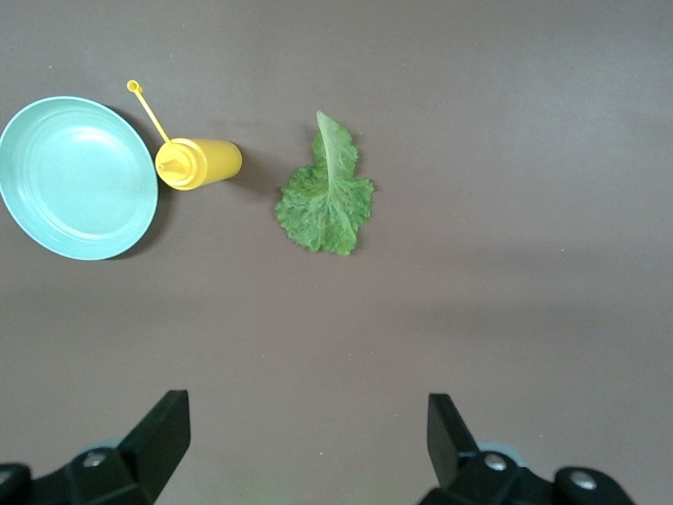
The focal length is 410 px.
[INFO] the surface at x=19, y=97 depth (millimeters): 496
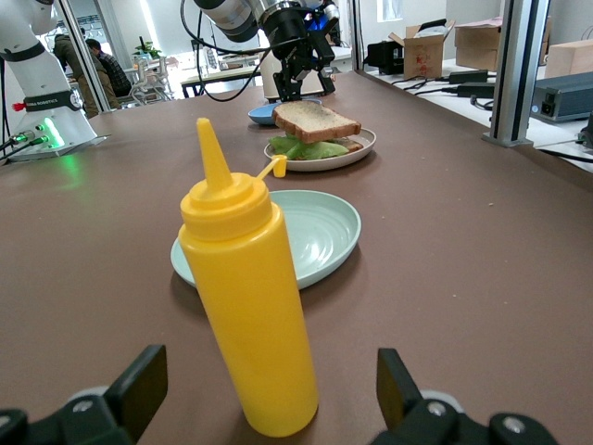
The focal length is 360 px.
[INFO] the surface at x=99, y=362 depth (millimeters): 280
